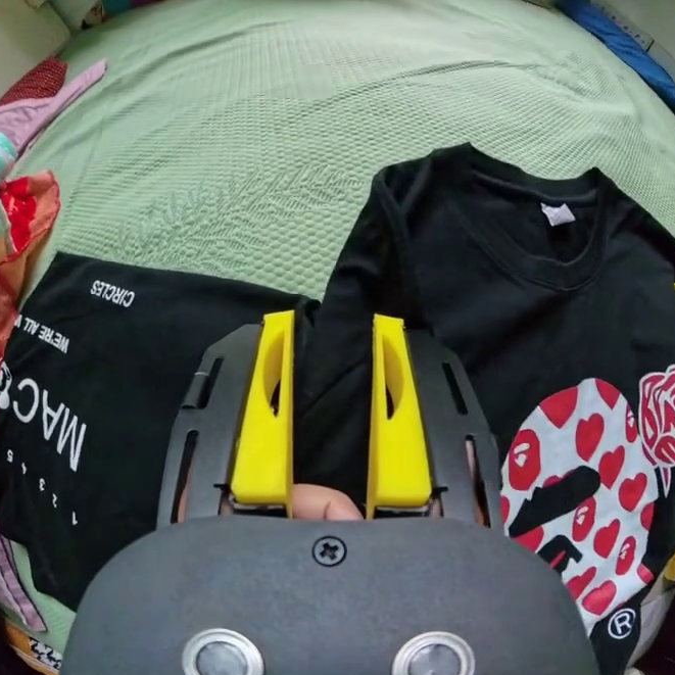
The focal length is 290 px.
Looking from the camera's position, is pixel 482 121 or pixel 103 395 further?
pixel 482 121

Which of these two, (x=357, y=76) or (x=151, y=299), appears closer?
(x=151, y=299)

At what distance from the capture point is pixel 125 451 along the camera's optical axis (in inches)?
6.39

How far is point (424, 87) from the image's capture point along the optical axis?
248 mm

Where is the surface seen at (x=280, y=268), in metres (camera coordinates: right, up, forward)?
(-0.041, 0.049, 0.198)

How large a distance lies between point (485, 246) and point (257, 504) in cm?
22.2

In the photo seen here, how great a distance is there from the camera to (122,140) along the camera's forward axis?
0.823ft

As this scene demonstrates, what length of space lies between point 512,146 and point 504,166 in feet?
0.167

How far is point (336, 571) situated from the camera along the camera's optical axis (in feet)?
0.142

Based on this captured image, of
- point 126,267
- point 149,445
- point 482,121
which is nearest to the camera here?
point 149,445

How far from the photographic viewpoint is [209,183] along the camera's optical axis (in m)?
0.222

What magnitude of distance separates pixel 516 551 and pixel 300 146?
0.293 m

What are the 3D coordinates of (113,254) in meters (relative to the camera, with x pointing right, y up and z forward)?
(-0.208, 0.076, 0.211)

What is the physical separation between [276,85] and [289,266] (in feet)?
0.823

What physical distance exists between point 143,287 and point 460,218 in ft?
0.839

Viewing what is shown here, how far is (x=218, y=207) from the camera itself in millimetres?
214

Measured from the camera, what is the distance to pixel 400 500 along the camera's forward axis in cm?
6.3

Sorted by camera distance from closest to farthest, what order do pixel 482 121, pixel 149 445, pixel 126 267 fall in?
pixel 149 445 → pixel 126 267 → pixel 482 121

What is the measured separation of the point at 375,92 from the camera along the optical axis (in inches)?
9.56

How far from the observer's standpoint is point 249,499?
62 millimetres

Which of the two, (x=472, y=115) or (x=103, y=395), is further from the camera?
(x=472, y=115)

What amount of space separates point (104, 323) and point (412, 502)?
0.246 metres

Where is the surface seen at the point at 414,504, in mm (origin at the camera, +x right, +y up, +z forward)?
(19, -42, 64)
